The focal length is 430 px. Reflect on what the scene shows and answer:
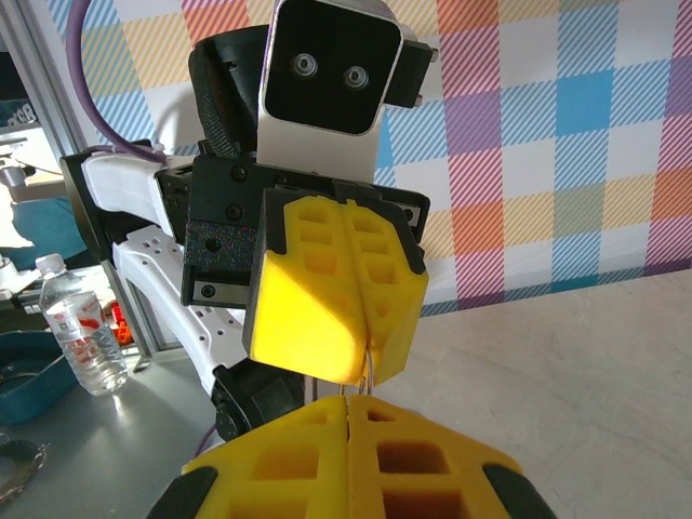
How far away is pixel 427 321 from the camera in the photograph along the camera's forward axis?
706mm

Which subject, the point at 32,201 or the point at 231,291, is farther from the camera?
the point at 32,201

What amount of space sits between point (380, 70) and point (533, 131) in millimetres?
610

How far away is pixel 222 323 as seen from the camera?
436 millimetres

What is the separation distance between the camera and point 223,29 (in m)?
0.590

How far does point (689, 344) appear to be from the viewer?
0.552 m

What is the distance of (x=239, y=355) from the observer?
42.2 centimetres

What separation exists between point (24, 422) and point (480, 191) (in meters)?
0.791

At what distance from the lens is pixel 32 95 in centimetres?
58.7

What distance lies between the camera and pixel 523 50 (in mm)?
619

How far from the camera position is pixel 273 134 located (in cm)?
16.4

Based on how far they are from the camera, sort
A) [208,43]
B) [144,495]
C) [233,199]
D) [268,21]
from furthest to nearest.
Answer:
[268,21] > [144,495] > [208,43] > [233,199]

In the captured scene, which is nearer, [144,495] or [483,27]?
[144,495]

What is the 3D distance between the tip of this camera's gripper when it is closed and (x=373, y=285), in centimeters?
3.8

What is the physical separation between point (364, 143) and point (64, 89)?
2.060 feet

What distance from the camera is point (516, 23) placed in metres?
0.605

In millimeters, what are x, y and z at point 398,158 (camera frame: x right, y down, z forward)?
(90, -162, 670)

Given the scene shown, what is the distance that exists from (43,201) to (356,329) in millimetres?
1000

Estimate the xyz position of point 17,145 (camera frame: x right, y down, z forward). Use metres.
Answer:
(-0.608, -0.218, 0.792)

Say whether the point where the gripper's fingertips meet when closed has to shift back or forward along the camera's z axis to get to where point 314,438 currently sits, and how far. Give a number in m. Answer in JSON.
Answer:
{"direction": "back", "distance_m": 0.020}

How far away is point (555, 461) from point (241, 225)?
0.432 m

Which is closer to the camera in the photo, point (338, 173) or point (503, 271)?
point (338, 173)

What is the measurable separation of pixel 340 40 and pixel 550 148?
645mm

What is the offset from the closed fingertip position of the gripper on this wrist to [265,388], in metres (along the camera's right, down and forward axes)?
(-0.073, 0.085, 0.308)

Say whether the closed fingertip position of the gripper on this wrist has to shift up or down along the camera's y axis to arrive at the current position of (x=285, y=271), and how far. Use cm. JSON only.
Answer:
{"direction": "up", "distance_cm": 3.2}

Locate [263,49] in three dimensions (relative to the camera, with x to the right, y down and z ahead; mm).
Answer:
(-39, -106, 211)

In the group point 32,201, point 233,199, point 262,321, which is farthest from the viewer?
point 32,201
